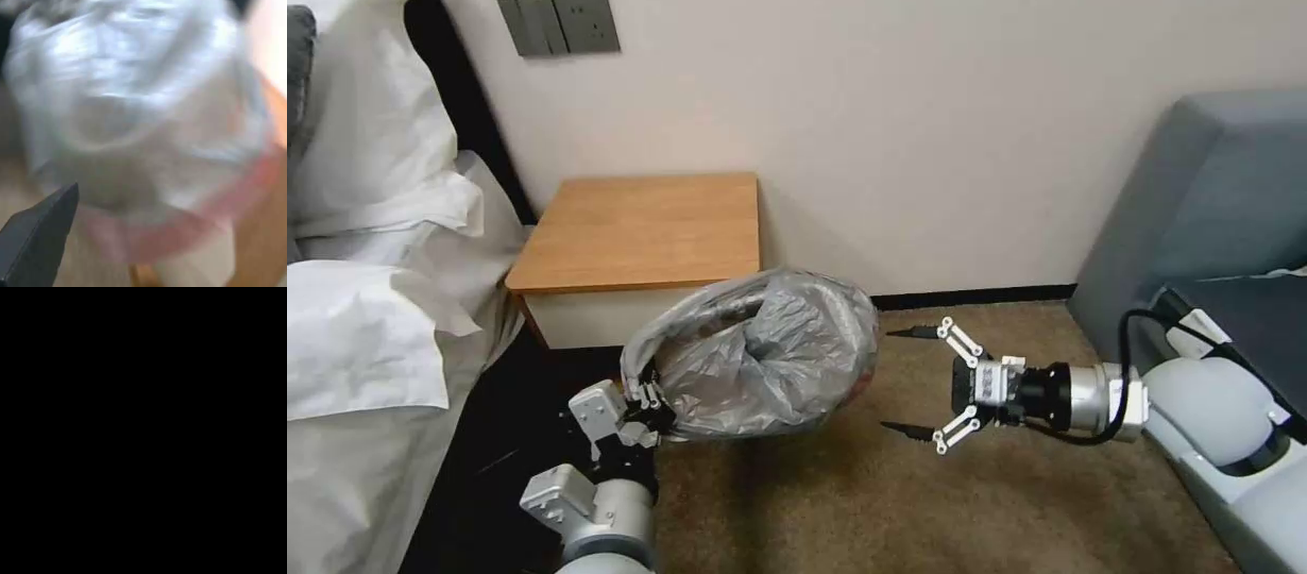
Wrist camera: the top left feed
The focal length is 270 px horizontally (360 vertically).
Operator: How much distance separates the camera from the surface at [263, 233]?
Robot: Looks like 53 cm.
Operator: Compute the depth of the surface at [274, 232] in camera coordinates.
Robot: Roughly 55 cm.
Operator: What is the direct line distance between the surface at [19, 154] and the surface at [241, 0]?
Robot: It comes to 79 cm.
